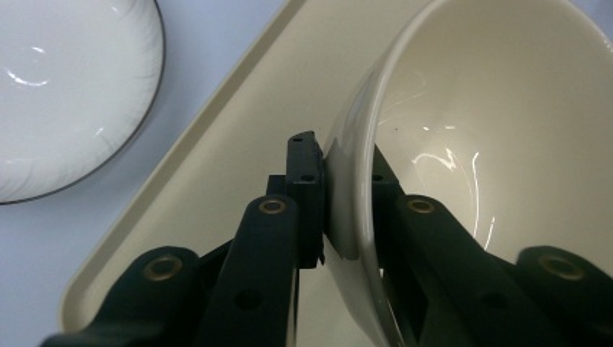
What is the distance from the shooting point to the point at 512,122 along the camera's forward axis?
13.7 cm

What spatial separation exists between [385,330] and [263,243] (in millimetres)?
34

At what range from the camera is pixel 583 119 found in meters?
0.123

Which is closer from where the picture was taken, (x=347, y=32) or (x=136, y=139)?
(x=136, y=139)

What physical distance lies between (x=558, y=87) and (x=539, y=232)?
0.211 feet

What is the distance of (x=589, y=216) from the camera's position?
4.93 inches

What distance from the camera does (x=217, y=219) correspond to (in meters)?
0.206

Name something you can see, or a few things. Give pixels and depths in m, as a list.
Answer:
- tray (217, 180): 0.209 m

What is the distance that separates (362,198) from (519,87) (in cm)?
10.2

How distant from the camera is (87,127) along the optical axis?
0.203 meters

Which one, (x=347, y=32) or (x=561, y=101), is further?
(x=347, y=32)

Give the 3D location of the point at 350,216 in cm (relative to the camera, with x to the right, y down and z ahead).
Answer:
(1.1, 1.0, 7.5)

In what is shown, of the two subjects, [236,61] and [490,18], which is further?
[236,61]

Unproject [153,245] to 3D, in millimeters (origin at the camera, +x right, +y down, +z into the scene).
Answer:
(-97, 46, 200)

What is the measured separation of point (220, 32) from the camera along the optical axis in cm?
22.5

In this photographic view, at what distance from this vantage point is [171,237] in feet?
0.659

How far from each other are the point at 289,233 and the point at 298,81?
17.5 cm

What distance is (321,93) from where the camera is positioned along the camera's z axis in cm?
22.4
